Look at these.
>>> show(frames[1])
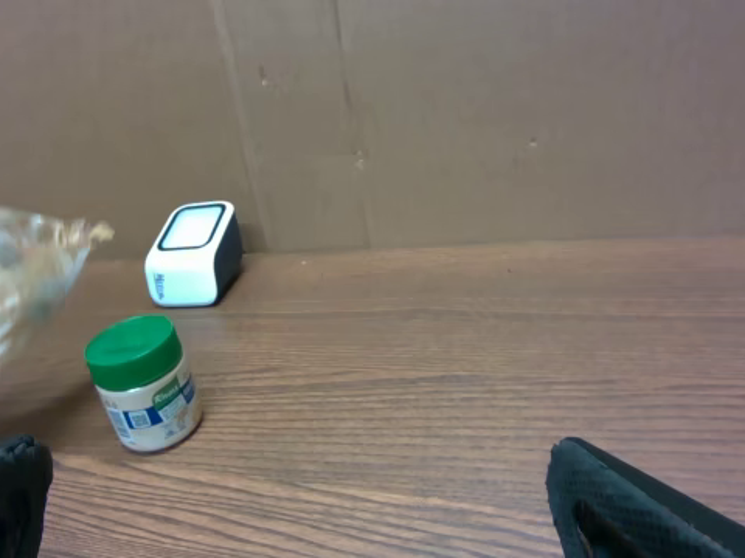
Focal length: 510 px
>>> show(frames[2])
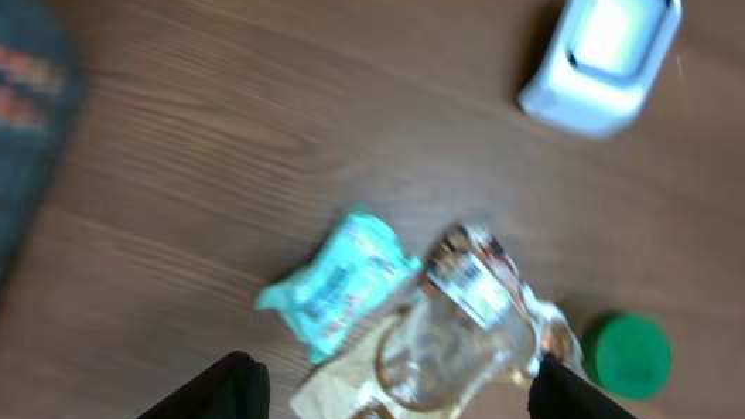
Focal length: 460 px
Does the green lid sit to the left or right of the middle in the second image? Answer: Right.
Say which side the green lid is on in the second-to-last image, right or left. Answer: Left.
